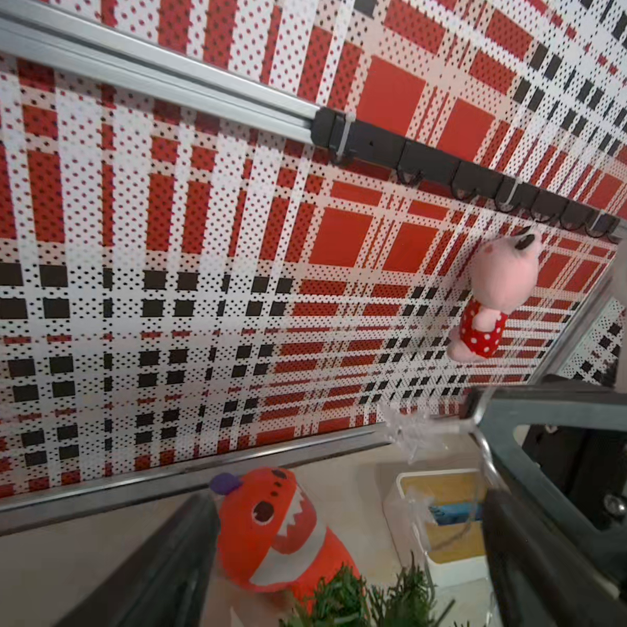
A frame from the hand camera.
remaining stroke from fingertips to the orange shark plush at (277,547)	16.1 centimeters
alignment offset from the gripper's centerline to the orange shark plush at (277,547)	7.3 centimeters to the left / 28.5 centimeters down
